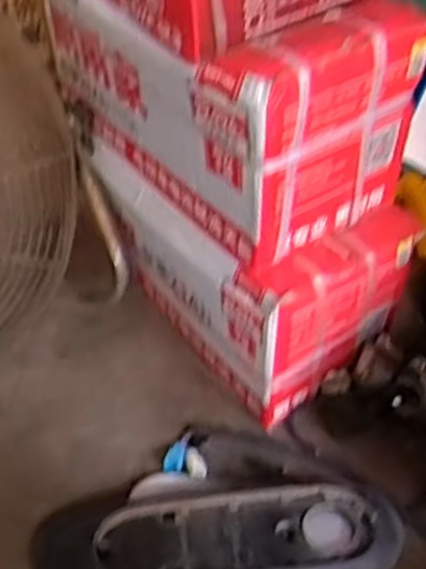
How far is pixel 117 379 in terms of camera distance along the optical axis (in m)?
0.890

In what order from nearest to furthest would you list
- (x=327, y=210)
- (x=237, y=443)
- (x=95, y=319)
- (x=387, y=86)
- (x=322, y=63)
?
1. (x=322, y=63)
2. (x=387, y=86)
3. (x=327, y=210)
4. (x=237, y=443)
5. (x=95, y=319)

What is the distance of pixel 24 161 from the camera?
2.326ft

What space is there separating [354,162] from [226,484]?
1.185 feet

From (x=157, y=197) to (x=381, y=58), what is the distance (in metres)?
0.294

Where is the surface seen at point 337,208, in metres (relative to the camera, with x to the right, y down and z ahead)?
(0.128, -0.078, 0.729)

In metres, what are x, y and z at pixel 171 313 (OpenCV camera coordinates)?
(-0.054, 0.038, 0.914)

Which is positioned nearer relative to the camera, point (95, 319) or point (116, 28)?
point (116, 28)

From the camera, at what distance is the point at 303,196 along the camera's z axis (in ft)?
2.205

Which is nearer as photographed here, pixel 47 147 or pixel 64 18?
pixel 47 147

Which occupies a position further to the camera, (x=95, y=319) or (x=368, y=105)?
(x=95, y=319)

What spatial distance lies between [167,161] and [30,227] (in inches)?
6.26

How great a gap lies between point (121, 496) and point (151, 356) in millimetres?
209

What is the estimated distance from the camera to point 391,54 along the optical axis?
2.070 ft

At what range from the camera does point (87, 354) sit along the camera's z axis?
903mm

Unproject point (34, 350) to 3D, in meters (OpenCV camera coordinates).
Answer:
(-0.226, 0.084, 0.893)

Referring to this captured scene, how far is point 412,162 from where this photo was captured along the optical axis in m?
0.812

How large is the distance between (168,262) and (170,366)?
5.52 inches

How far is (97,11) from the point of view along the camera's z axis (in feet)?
2.347

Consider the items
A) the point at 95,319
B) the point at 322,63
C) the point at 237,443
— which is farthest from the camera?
the point at 95,319

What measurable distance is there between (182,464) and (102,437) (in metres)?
0.101

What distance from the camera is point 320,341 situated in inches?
29.99

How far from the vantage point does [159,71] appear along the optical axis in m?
0.662
